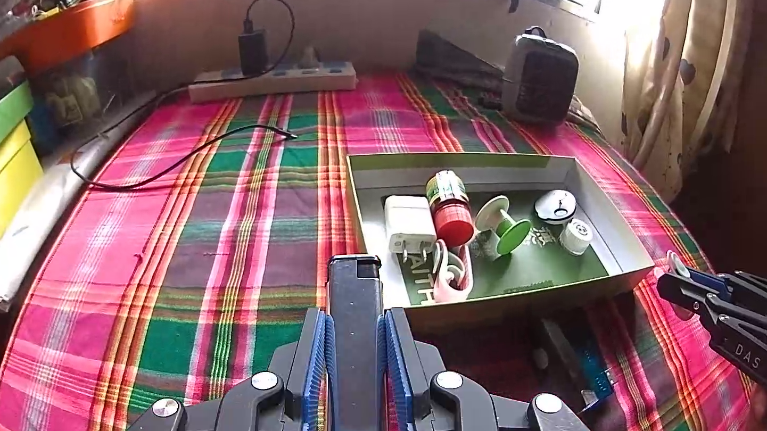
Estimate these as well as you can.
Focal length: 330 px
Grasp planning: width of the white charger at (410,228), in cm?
3.4
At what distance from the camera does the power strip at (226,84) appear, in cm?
42.7
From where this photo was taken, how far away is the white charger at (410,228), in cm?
22.1
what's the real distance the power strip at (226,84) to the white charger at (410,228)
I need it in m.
0.376
